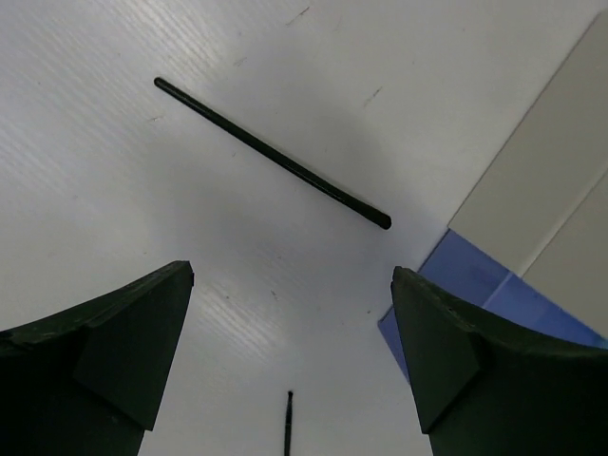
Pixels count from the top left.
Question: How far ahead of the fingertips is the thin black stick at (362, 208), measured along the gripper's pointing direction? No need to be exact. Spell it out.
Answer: Ten centimetres.

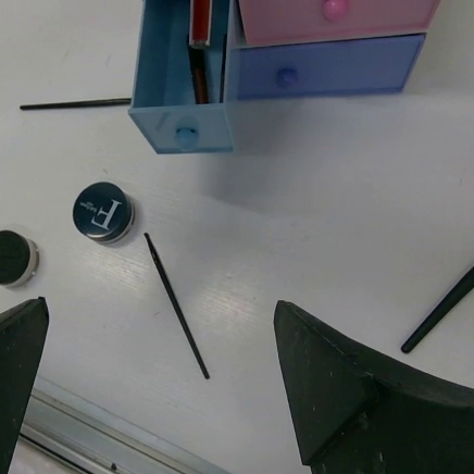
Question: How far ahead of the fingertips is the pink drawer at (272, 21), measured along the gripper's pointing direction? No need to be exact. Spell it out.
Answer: Thirty centimetres.

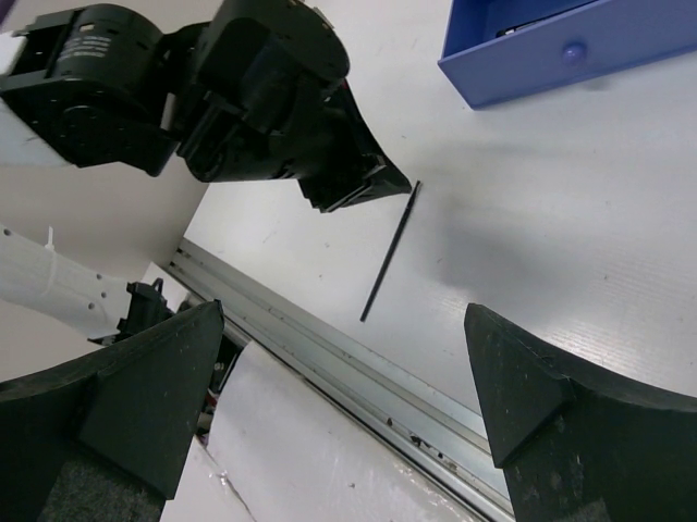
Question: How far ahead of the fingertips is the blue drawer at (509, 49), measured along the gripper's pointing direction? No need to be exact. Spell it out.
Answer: Thirty centimetres.

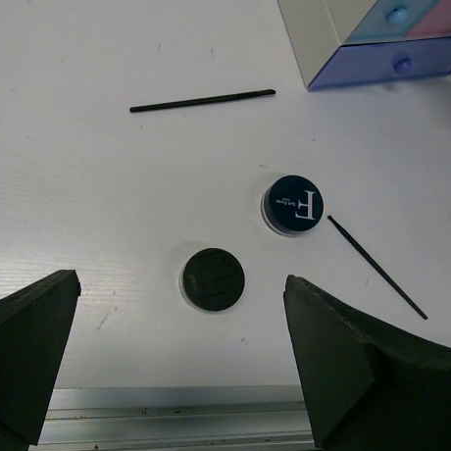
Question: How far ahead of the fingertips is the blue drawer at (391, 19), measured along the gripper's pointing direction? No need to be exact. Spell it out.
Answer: Thirty-two centimetres.

